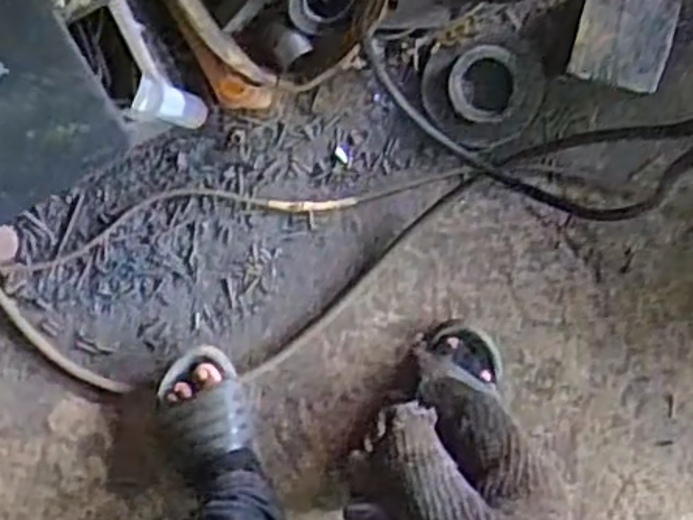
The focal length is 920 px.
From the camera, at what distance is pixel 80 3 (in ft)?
0.67

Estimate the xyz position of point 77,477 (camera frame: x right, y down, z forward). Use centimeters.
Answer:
(-33.5, 27.0, 112.5)

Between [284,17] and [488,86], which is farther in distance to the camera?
[488,86]

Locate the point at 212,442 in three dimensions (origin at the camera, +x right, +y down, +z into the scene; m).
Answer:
(-0.156, 0.213, 1.060)

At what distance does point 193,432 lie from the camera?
106.9 centimetres

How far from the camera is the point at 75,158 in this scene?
0.686 ft

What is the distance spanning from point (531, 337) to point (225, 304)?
0.37 meters

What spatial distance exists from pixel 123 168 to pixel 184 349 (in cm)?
22.8

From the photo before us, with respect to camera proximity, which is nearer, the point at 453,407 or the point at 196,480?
the point at 453,407

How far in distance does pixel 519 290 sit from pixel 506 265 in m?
0.03

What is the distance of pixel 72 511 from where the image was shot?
1130mm

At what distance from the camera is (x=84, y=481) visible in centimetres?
112.6

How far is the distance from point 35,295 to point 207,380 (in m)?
0.24

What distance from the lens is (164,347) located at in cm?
110.7

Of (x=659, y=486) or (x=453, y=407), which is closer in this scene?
(x=453, y=407)

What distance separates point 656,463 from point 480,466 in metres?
0.81

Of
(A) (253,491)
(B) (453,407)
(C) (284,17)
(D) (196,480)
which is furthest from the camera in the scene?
(D) (196,480)

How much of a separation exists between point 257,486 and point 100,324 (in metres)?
0.28

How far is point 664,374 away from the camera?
1099mm

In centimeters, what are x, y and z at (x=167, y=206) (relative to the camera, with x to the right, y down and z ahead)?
(-21.3, -6.4, 108.1)

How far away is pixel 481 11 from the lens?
1008 millimetres

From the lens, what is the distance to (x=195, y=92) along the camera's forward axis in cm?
104.2

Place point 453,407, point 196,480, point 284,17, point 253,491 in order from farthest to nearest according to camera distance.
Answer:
point 196,480
point 253,491
point 284,17
point 453,407
